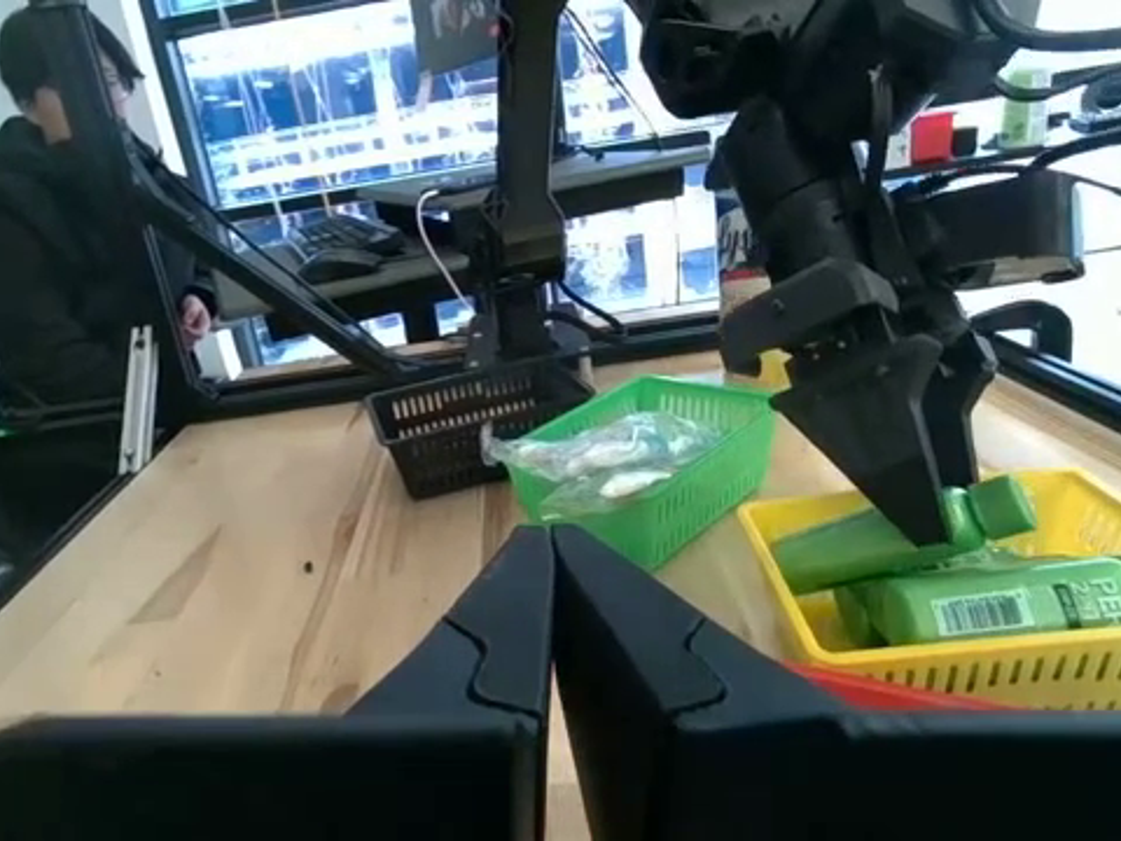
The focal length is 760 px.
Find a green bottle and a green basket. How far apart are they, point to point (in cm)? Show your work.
Green bottle: pixel (848, 550), depth ≈ 30.5 cm
Green basket: pixel (650, 526), depth ≈ 40.3 cm
Offset in the image plane ≈ 5.9 cm
Depth offset = 40.3 − 30.5 = 9.8 cm
Straight-line distance = √(offset in the image plane² + depth offset²) = √(5.9² + 9.8²) = 11.4 cm
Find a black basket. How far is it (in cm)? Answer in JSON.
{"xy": [458, 400], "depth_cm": 64.4}
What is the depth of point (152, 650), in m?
0.43
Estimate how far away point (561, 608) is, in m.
0.09
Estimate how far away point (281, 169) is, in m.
3.54
